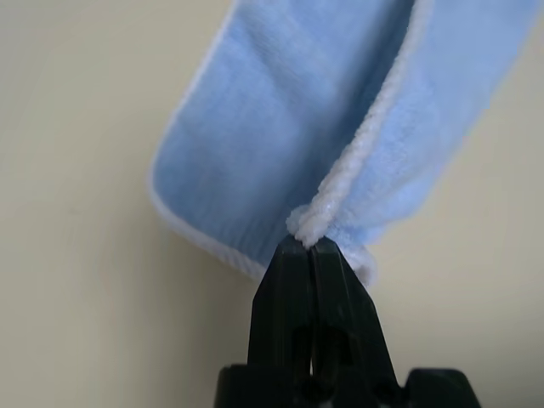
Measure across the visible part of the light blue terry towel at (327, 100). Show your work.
Real size ~ 14.9 cm
Edges: (216, 40), (444, 164)
Size in the image = sqrt((444 - 216)**2 + (164 - 40)**2) = 260 px
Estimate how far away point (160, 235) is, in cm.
19.6
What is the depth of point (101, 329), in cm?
19.3
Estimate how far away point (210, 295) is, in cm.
19.2
